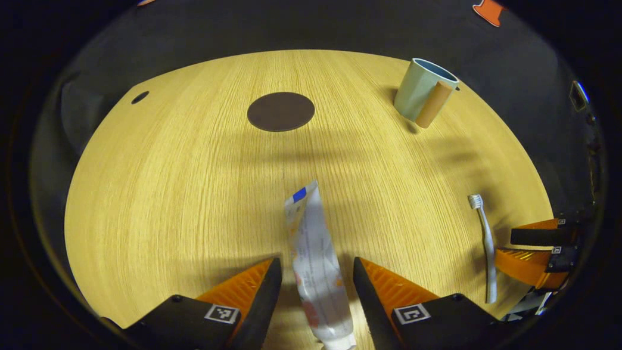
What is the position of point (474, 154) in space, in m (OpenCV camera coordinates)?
(0.268, -0.041, 0.226)

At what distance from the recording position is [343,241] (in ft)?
0.51

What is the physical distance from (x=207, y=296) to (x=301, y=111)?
24.5 centimetres

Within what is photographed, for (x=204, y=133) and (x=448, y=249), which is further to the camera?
(x=204, y=133)

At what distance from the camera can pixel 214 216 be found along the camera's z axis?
0.525 ft

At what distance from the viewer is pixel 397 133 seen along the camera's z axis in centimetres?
23.2

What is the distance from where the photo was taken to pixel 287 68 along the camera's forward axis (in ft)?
1.05

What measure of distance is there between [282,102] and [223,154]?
0.12 metres

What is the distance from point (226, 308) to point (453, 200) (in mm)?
246

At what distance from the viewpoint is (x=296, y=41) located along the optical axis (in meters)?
0.36

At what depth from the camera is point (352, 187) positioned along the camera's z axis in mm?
183

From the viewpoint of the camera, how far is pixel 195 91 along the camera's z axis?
0.28m

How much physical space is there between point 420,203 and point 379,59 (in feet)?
1.41

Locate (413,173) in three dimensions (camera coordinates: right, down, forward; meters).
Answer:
(0.118, -0.002, 0.198)

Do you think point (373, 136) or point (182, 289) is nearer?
point (182, 289)

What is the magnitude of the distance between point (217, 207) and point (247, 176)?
47 millimetres

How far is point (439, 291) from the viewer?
12.4 centimetres

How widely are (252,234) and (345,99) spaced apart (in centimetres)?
23.9

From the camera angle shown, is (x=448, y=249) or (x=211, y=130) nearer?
(x=448, y=249)

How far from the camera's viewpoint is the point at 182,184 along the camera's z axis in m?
0.18

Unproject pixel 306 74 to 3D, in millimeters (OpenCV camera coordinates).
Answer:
(-10, -212, 308)
